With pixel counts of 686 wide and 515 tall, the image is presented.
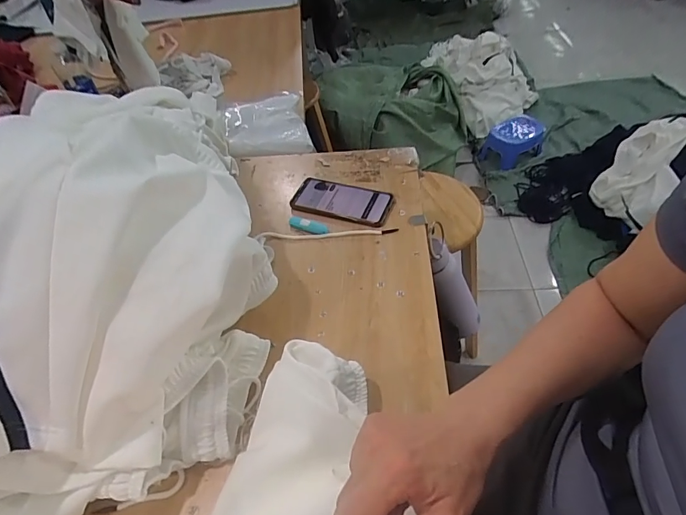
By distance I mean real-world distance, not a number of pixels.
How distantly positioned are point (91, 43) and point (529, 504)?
1.064 metres

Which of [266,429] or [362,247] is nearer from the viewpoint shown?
[266,429]

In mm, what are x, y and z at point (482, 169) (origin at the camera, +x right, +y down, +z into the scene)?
(615, -390, 1875)

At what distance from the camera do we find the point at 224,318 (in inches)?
19.40

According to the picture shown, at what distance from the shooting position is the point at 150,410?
1.328ft

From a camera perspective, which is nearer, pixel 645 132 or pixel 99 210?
pixel 99 210

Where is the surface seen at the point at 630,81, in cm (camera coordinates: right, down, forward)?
(139.7, -85.2, 205.6)

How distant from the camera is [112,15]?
86.8 cm

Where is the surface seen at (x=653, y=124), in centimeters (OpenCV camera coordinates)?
(111.6, -47.8, 152.2)

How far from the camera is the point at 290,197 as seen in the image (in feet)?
2.364

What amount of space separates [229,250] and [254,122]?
526mm

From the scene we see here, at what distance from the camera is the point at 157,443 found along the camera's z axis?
0.404 m

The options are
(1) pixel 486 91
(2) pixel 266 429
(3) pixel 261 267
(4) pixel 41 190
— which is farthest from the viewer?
(1) pixel 486 91

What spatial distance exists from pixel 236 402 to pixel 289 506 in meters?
0.138

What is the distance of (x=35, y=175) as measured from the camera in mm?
378

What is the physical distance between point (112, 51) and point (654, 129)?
171.4 cm

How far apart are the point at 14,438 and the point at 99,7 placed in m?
0.863

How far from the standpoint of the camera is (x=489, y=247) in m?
1.601

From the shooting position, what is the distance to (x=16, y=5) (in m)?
1.872

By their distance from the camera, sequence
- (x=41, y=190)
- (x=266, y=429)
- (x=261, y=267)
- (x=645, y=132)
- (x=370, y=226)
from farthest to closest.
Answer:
(x=645, y=132), (x=370, y=226), (x=261, y=267), (x=266, y=429), (x=41, y=190)

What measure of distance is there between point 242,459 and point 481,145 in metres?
1.824

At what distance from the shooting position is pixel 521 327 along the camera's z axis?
4.411 feet

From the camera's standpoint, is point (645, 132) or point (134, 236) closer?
point (134, 236)
